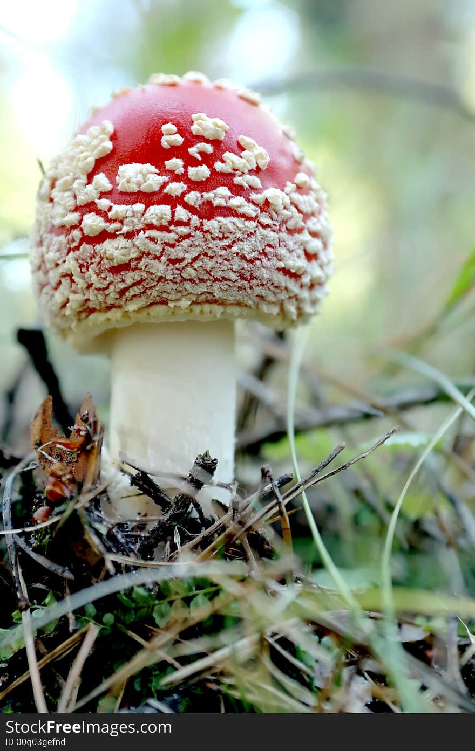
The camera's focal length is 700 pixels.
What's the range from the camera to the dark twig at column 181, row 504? about 0.141m
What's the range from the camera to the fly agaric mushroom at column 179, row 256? about 0.150m
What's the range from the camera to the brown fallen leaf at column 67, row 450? about 0.144m
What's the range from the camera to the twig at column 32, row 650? about 0.123m
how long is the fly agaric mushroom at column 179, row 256 about 0.101m
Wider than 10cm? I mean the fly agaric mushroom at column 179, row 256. no
